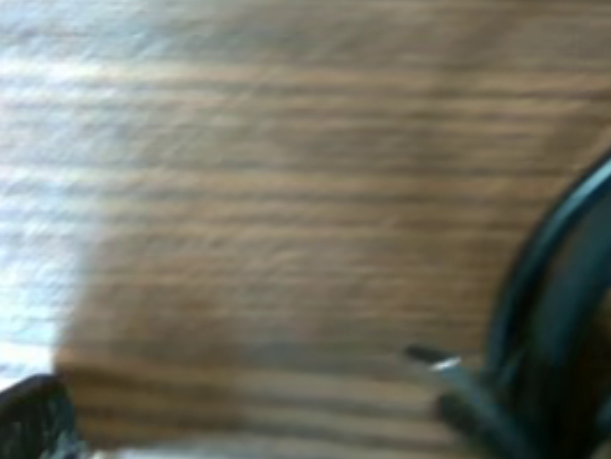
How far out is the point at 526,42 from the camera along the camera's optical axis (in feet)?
0.261

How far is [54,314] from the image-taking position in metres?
0.103

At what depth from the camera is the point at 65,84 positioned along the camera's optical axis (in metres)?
0.091

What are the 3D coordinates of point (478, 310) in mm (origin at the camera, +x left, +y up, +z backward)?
(-22, -10, -93)

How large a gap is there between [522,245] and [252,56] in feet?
0.127

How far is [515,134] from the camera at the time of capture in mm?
84

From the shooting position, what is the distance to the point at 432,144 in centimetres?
8.6

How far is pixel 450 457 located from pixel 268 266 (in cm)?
3.6

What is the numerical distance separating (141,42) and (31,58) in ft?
0.043

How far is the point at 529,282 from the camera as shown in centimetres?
8.9

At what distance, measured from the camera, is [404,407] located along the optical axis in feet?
0.328

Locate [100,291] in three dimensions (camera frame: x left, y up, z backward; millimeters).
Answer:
(25, -7, -101)

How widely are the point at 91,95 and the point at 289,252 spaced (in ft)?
0.096

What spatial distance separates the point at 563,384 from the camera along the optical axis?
0.306ft

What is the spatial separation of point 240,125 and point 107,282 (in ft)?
0.090

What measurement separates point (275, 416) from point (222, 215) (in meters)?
0.029

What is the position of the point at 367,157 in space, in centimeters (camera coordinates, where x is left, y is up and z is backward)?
(-0.7, 0.8, -8.8)

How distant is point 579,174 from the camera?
3.30 inches
